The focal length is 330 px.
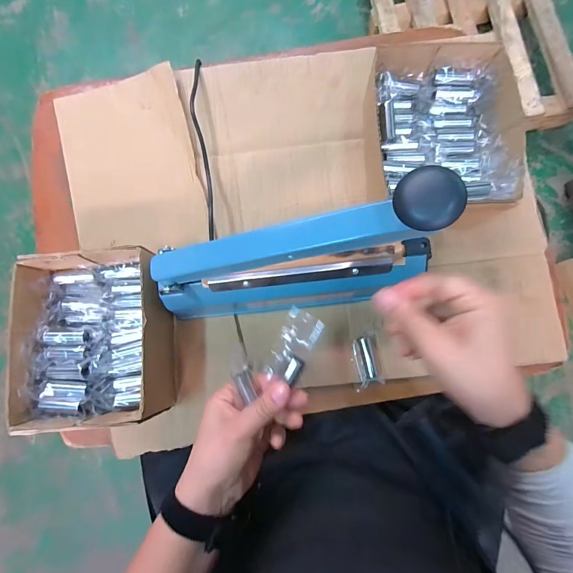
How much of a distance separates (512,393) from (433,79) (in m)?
0.385

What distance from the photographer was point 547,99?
1.001 m

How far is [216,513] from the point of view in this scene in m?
0.286

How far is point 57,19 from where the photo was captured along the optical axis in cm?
116.3

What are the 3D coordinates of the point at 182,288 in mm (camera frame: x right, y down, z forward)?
(-110, 2, 351)

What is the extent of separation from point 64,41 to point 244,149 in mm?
1108

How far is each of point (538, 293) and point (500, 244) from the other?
0.077m

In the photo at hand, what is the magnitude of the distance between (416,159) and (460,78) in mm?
109

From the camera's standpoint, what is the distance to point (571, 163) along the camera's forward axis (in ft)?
3.488

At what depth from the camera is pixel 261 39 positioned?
117.1 cm

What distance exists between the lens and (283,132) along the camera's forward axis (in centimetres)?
47.4

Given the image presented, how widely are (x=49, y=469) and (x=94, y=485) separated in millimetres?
133

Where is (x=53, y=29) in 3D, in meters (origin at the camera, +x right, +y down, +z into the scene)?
(-0.810, -0.893, 1.155)

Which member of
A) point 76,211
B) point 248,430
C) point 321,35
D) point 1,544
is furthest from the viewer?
point 321,35

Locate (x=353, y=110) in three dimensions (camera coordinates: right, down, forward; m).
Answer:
(0.094, -0.248, 0.465)

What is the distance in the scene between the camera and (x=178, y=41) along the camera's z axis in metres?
1.182

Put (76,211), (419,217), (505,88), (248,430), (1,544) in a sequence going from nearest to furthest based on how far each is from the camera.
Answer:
(419,217)
(248,430)
(505,88)
(76,211)
(1,544)

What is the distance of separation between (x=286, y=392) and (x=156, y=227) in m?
0.308

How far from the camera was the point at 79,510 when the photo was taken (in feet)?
3.160

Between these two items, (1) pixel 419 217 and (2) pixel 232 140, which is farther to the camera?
(2) pixel 232 140

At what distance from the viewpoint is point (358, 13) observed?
1.165m

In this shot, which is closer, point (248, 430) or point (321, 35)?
point (248, 430)

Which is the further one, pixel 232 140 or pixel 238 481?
pixel 232 140
